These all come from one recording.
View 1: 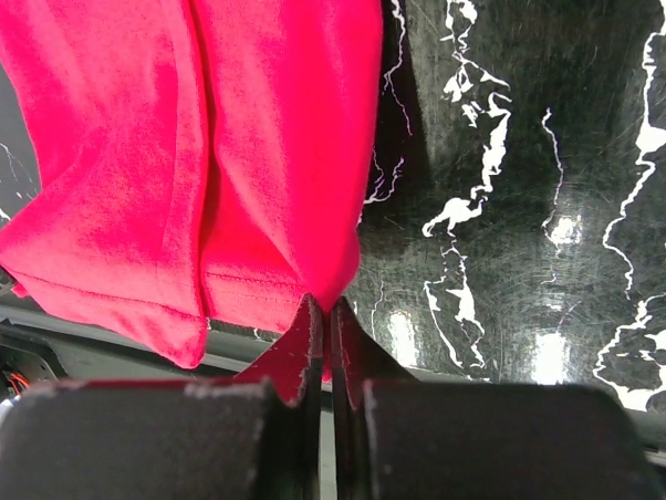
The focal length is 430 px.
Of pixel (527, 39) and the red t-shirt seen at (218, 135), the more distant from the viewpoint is the red t-shirt seen at (218, 135).
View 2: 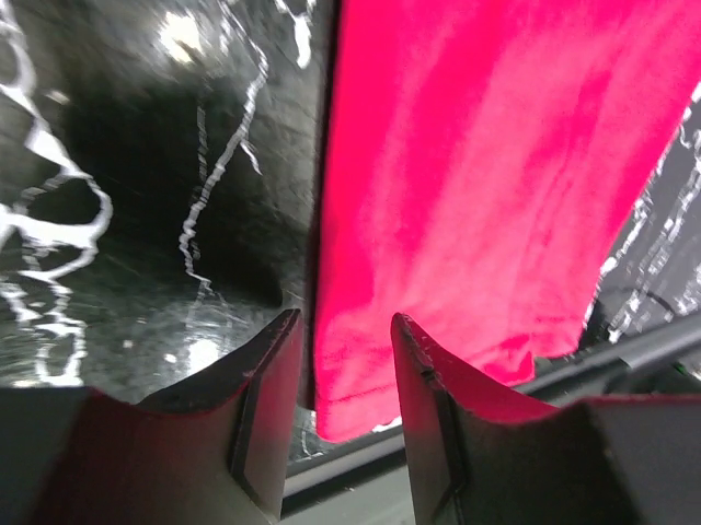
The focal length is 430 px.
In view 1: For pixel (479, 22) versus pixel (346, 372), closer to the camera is pixel (346, 372).
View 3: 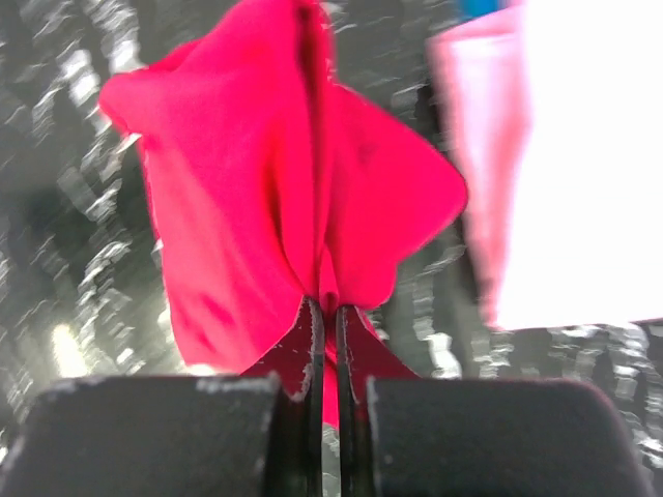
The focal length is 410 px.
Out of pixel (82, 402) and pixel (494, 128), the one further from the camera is pixel (494, 128).
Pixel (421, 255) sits 29.7 centimetres from the camera.
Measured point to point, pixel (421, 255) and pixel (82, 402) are 27.8 centimetres apart.
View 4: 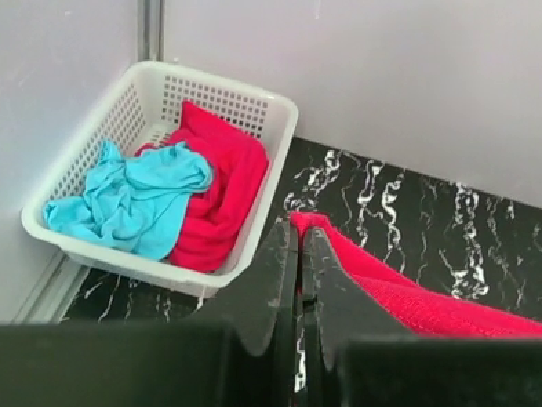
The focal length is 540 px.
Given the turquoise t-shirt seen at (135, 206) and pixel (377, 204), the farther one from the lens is pixel (377, 204).
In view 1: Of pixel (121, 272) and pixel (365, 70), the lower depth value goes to pixel (365, 70).
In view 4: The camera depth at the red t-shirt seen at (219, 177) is 74.5 centimetres.
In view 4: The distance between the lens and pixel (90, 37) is 64.8 centimetres.
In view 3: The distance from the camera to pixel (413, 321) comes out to 30.5 centimetres.
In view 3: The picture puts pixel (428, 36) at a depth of 27.5 centimetres.
